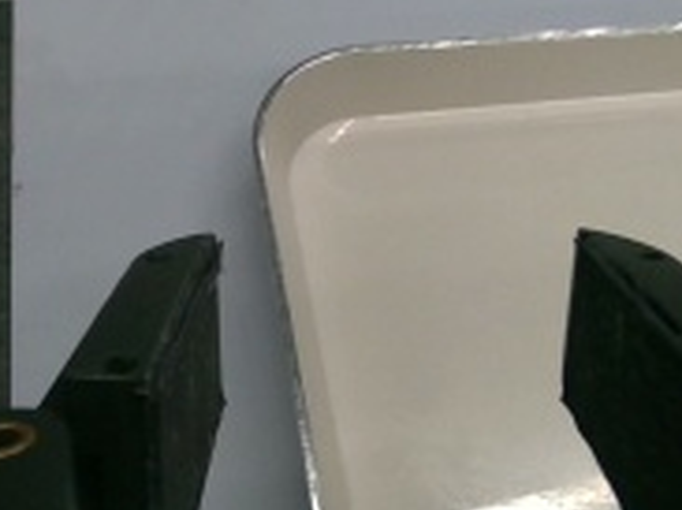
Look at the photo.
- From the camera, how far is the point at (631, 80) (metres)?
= 0.220
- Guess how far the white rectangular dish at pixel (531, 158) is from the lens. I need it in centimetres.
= 20.8
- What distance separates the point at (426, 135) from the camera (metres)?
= 0.209
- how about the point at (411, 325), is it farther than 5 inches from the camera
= yes
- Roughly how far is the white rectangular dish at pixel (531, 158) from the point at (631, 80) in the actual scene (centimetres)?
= 4.0
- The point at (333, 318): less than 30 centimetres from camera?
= yes
